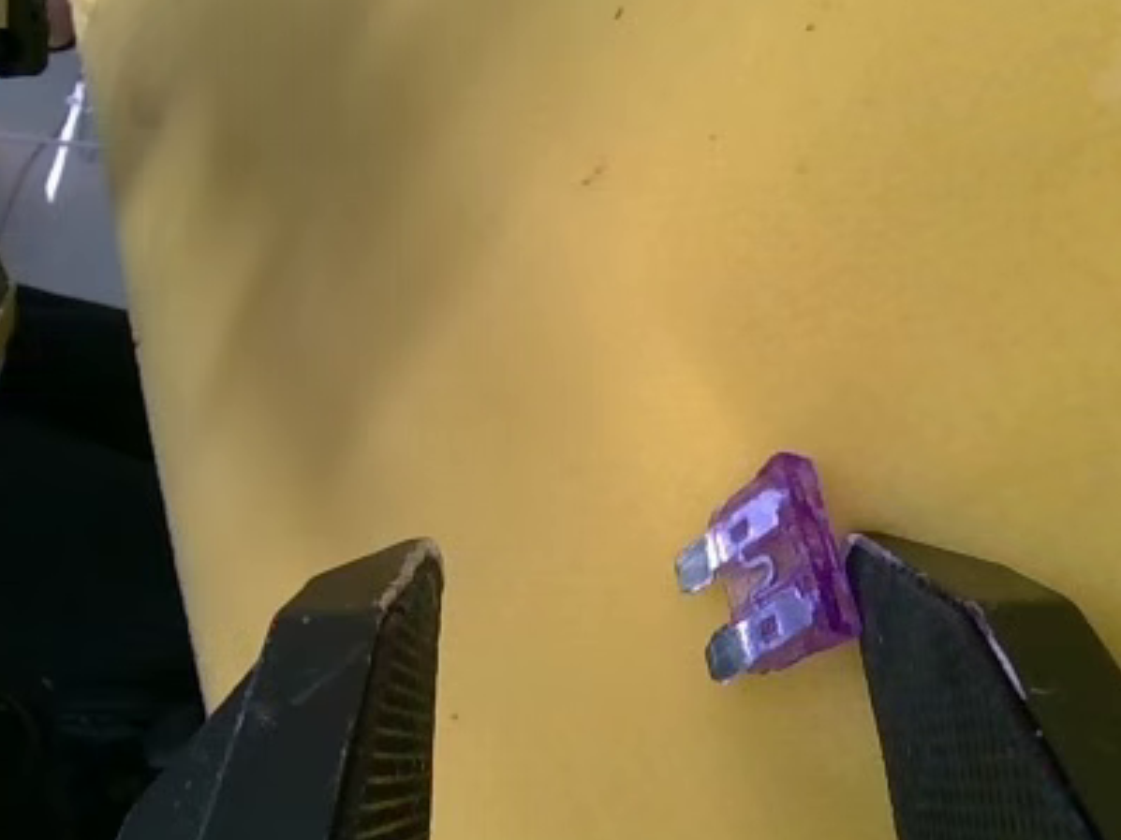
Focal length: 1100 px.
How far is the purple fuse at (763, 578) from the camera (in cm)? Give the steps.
Physical size ≈ 1.8 cm
Edges: (737, 492), (790, 664)
Apparent size = √((790 − 737)² + (664 − 492)²) = 180 px
Depth = focal length × physical size ÷ apparent size = 1100 × 1.8 ÷ 180 = 11.0 cm
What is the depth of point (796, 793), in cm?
10.3
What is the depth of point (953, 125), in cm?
9.7
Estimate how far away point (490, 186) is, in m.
0.155
